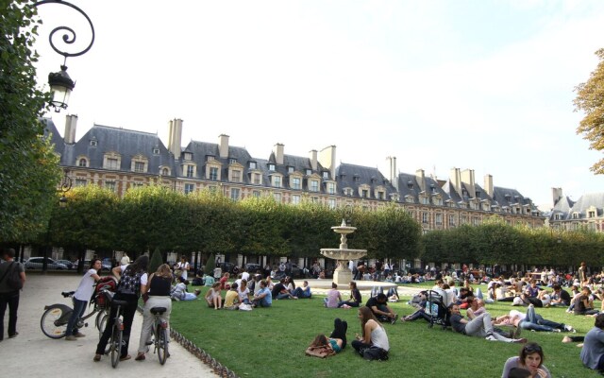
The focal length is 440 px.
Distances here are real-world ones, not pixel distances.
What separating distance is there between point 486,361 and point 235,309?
893 cm

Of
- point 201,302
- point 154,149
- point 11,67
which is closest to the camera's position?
point 11,67

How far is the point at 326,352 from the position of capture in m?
8.60

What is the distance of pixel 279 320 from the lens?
12.9 m

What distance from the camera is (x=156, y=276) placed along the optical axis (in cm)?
804

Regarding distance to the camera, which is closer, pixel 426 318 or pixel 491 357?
pixel 491 357

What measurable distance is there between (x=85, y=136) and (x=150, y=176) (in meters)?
8.66

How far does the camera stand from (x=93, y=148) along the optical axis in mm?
49906

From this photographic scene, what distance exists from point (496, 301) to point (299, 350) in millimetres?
14816

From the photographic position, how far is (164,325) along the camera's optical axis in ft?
26.2

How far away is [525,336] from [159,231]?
99.3 ft

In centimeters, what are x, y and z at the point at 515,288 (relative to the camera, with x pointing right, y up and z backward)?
(1131, -527, -2308)

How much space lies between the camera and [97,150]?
49969 mm

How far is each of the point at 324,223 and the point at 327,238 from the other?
151cm

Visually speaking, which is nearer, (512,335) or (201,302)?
(512,335)

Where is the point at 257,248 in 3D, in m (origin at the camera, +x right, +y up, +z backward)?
(-4.03, -5.30, -39.19)

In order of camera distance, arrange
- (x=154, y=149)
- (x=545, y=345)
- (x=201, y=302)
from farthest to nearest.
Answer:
(x=154, y=149), (x=201, y=302), (x=545, y=345)

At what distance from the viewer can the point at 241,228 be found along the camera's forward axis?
3903cm

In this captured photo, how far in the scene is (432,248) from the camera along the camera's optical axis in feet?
195

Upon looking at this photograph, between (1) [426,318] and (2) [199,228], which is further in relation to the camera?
(2) [199,228]

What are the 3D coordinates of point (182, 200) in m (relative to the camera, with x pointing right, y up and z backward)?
(-10.36, -1.02, -37.84)

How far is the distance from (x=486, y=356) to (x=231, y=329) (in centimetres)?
612

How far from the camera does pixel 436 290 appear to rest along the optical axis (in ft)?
44.0
